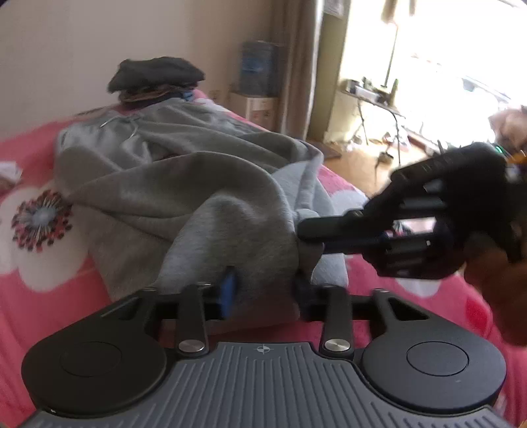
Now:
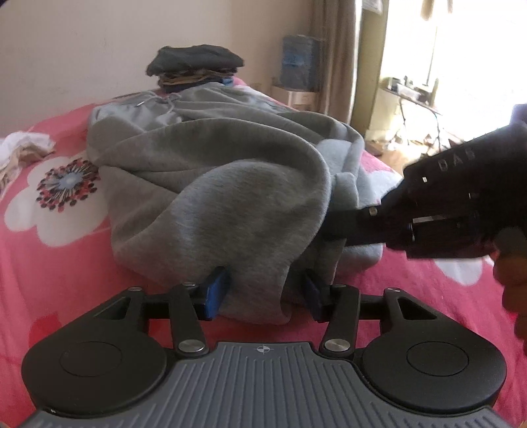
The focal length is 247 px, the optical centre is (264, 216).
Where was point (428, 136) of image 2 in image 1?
[387, 134]
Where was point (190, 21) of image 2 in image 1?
[151, 29]
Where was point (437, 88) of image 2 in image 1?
[396, 89]
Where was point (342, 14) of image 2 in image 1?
[302, 20]
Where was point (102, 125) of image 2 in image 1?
[71, 157]
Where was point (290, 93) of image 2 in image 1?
[248, 99]
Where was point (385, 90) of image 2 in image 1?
[343, 92]
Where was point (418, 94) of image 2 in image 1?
[377, 95]
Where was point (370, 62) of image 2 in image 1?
[328, 65]
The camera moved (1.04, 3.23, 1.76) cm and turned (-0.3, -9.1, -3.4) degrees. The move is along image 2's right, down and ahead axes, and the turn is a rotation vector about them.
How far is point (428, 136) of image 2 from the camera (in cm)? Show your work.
Match in image 1: (387, 134)
Lens distortion: too large to triangulate
Depth by eye ≈ 187.9 cm
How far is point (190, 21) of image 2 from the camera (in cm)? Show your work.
Match in image 1: (151, 29)
Lens distortion: too large to triangulate
Depth by eye ≈ 112.4 cm
